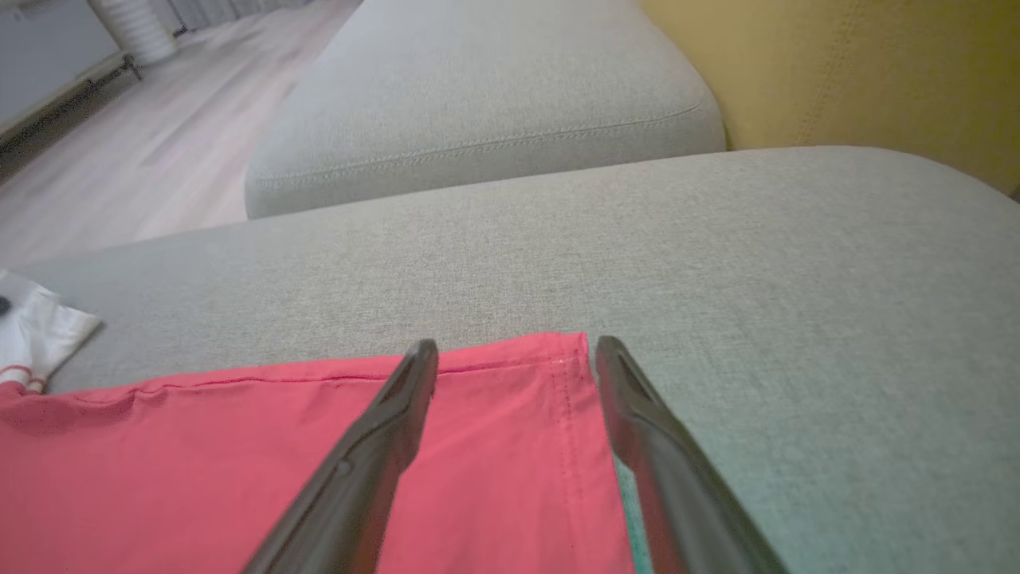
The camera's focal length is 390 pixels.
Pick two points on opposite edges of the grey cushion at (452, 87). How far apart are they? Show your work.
Physical span: about 49.1 cm
Edge pixels: (277, 113), (682, 55)
Span in the image = sqrt((682 - 277)^2 + (113 - 55)^2) = 409 px
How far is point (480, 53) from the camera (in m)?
0.460
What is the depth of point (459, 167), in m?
0.399
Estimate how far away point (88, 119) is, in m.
1.837
